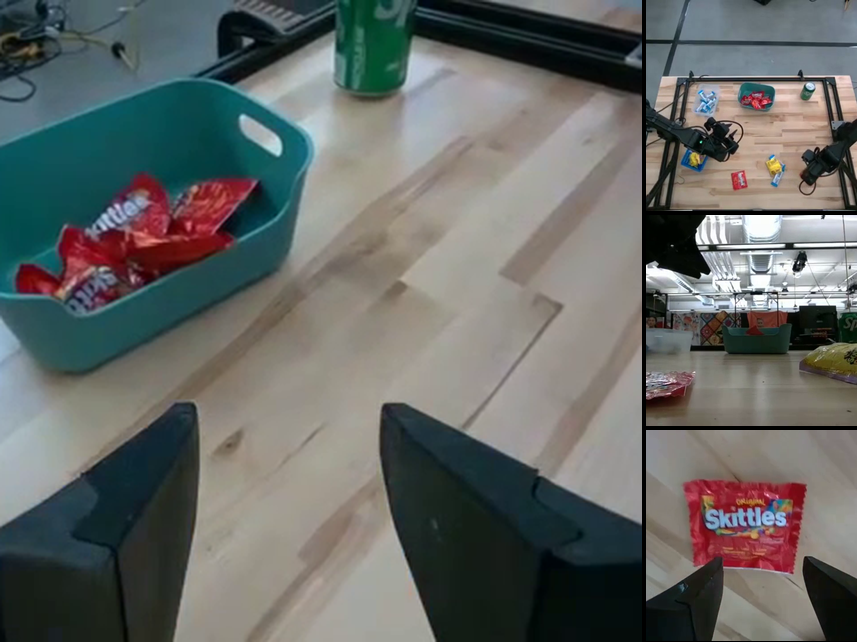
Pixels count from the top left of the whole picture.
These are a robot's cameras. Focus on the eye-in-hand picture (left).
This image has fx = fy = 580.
(1) Which way, and how far, should the hand shift sideways to be centered on the teal bin at column 109, row 234, in centimeters? Tell me briefly.
Solution: From here, 9.2 centimetres left.
(2) Tool tip moves 20 centimetres along its heading. Still short of the teal bin at column 109, row 234 afterwards? (yes/no)
Solution: Yes
